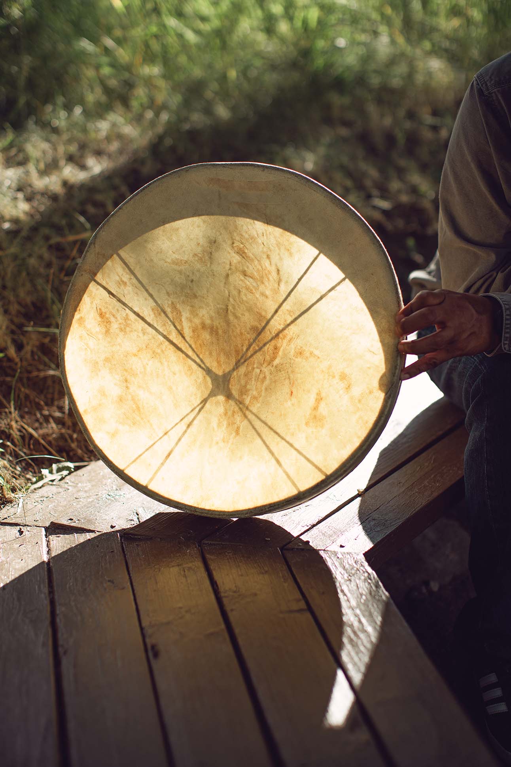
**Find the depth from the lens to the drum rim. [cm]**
74.8 cm

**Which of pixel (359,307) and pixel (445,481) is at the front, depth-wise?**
pixel (359,307)

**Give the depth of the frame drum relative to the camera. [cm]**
76.3 cm

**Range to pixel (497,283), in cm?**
84.4 cm

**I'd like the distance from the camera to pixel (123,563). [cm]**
78.0 cm

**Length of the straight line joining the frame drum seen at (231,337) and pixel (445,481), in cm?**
38.2 cm

